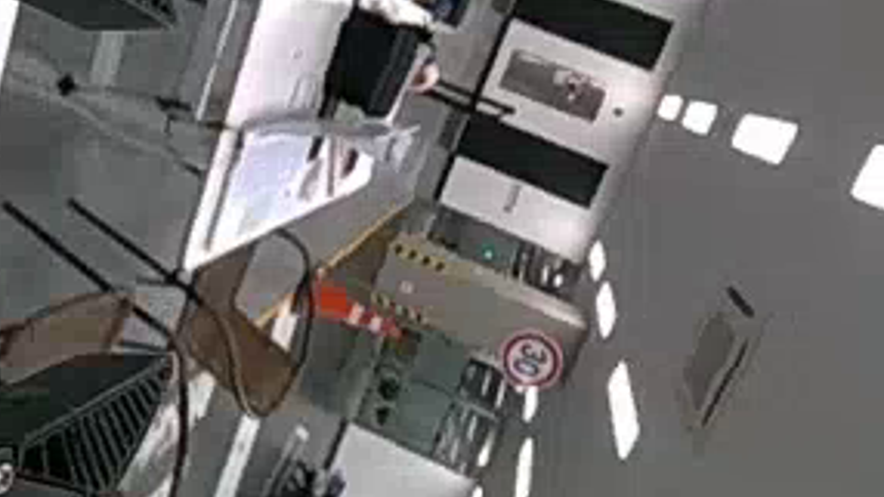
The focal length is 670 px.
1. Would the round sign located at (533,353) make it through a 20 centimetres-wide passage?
no
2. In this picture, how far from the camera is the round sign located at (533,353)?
203.5 inches
